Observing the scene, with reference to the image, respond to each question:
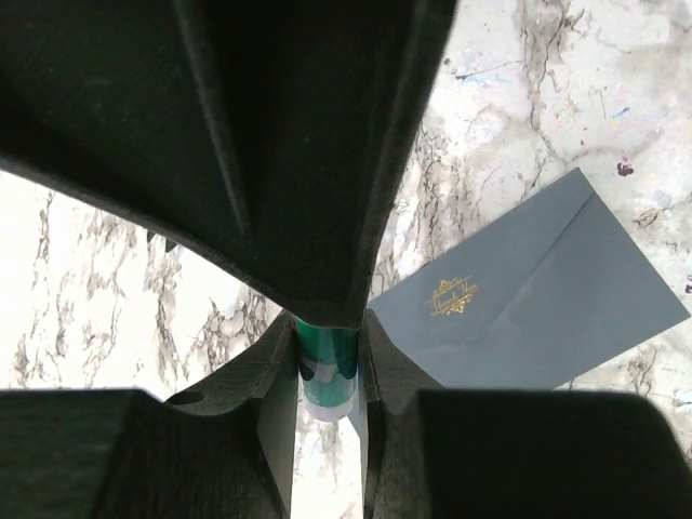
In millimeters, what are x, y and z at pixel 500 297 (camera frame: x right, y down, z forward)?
(99, 22, 279)

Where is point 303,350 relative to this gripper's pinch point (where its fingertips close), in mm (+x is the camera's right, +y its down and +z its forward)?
(-7, 7, -21)

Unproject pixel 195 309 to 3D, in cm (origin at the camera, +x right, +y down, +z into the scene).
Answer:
(-13.0, 3.8, 35.7)

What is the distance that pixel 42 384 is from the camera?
0.410 m

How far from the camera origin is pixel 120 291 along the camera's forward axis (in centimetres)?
38.4

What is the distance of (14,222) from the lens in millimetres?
433

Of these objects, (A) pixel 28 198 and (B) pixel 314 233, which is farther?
(A) pixel 28 198

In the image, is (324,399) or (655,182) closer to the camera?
(324,399)

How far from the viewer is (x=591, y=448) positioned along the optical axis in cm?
3.0

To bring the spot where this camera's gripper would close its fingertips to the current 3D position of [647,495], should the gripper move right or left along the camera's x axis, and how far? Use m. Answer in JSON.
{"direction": "right", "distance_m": 0.027}

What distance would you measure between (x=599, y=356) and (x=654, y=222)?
8.8 centimetres

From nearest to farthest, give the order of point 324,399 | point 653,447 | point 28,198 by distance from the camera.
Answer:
1. point 653,447
2. point 324,399
3. point 28,198

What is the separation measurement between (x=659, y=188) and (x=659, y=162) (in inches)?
0.63

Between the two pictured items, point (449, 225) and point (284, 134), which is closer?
point (284, 134)

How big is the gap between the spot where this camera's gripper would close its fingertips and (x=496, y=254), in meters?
0.170

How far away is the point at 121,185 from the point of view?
0.064 m

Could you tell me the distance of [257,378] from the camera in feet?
0.281

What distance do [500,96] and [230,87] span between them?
0.919 feet

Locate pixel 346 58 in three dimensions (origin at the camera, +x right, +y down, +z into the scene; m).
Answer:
(0.000, -0.026, 0.052)

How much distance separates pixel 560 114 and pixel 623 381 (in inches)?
6.82

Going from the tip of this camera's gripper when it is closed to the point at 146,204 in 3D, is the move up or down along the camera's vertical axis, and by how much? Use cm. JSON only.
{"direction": "up", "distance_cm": 2.8}

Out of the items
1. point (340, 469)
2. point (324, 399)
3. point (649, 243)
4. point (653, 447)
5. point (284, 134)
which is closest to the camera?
point (653, 447)

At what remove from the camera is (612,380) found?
25.9 centimetres

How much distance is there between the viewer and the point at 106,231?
39.3 cm

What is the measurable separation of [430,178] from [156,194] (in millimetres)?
253

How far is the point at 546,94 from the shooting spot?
27.8 cm
